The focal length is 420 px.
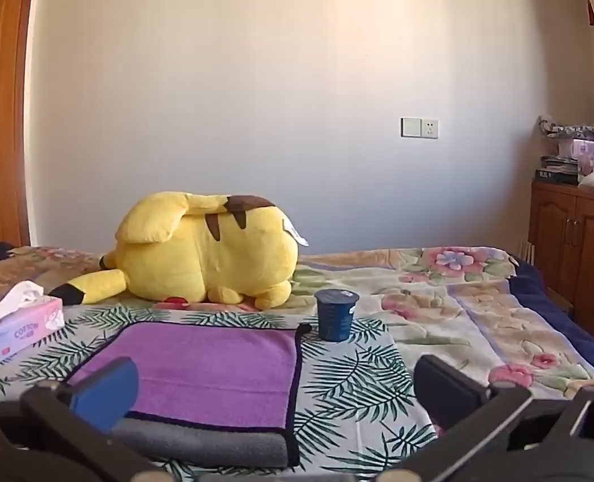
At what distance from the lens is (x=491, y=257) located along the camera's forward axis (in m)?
0.99

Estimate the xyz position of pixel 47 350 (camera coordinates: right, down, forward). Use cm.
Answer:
(-35.3, 15.3, 50.1)

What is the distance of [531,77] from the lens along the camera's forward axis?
1574 mm

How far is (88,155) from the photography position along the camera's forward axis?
1.73 m

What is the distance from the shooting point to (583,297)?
4.099ft

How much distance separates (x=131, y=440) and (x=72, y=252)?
0.88 metres

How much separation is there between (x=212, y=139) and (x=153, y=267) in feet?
3.52

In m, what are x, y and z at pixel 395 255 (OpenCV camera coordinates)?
(0.250, 0.036, 1.048)

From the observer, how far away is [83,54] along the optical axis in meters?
1.63

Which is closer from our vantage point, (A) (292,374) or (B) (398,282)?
(A) (292,374)

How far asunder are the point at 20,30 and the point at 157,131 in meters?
0.94

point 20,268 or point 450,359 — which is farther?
point 20,268

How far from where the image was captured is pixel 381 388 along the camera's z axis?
463mm

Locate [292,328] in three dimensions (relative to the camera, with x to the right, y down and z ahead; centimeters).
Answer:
(-0.7, 13.5, 63.7)

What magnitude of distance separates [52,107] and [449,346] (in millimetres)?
1948

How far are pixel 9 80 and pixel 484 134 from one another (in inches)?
85.66

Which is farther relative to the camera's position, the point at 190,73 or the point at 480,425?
the point at 190,73

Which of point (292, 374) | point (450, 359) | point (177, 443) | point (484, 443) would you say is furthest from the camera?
point (450, 359)

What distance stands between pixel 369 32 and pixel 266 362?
5.013 feet

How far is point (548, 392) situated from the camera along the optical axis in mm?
452

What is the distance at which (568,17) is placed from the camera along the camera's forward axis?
148.3 centimetres

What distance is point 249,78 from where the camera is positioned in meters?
1.65

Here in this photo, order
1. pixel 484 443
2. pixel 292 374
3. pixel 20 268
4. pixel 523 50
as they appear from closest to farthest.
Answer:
pixel 484 443 < pixel 292 374 < pixel 20 268 < pixel 523 50
